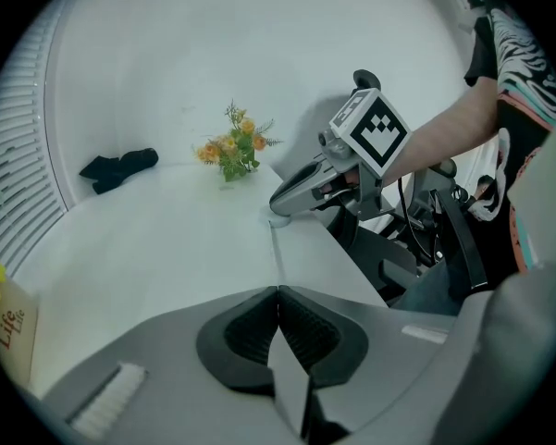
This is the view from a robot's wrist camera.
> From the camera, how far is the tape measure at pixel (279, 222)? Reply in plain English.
Measured from the camera, the tape measure at pixel (279, 222) is 21 cm away.
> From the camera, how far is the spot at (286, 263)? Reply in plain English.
Measured from the camera, the spot at (286, 263) is 16 cm away.
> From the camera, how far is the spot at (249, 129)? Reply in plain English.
Measured from the camera, the spot at (249, 129) is 30 cm away.
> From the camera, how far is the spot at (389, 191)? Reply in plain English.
Measured from the camera, the spot at (389, 191) is 87 cm away.
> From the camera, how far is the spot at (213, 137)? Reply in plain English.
Measured from the camera, the spot at (213, 137) is 44 cm away.
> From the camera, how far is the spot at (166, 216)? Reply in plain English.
Measured from the camera, the spot at (166, 216) is 19 cm away.
